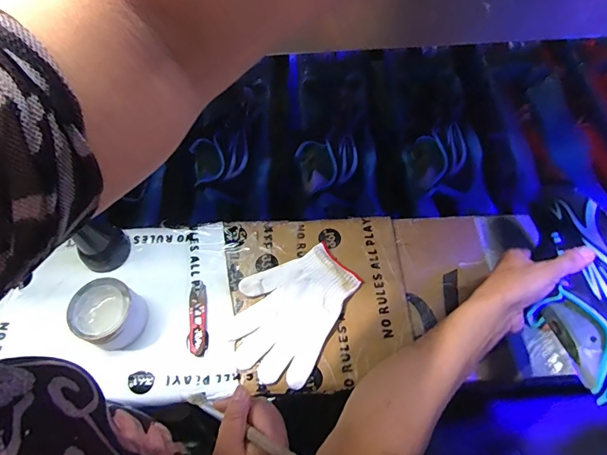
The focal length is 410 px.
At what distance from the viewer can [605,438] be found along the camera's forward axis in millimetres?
641

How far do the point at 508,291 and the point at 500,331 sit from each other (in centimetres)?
4.4

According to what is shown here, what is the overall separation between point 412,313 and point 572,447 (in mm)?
353

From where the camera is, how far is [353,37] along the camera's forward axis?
1.079 ft

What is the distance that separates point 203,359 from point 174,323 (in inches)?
2.69

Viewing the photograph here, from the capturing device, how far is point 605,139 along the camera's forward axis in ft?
2.82

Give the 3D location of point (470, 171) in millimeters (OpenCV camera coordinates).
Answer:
(298, -100, 732)

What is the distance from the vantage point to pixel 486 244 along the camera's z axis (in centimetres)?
60.9

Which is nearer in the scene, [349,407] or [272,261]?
[349,407]

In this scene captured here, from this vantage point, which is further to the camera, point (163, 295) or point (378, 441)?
point (163, 295)

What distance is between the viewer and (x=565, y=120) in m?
0.78

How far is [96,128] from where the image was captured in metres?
0.18

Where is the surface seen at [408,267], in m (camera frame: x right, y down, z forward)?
(0.152, 0.057, 0.593)

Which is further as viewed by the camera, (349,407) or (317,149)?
(317,149)

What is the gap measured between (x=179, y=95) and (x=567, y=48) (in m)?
0.99

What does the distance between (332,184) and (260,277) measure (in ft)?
0.68

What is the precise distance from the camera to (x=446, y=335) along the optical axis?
0.42 m

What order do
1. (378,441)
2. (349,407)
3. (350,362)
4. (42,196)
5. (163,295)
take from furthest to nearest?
(163,295) → (350,362) → (349,407) → (378,441) → (42,196)

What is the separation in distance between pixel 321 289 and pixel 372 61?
0.59 meters

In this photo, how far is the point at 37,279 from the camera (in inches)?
23.82

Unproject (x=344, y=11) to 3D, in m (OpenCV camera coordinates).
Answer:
(0.031, -0.162, 0.307)

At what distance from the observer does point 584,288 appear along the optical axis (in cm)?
43.2

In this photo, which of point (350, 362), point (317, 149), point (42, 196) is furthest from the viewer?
point (317, 149)
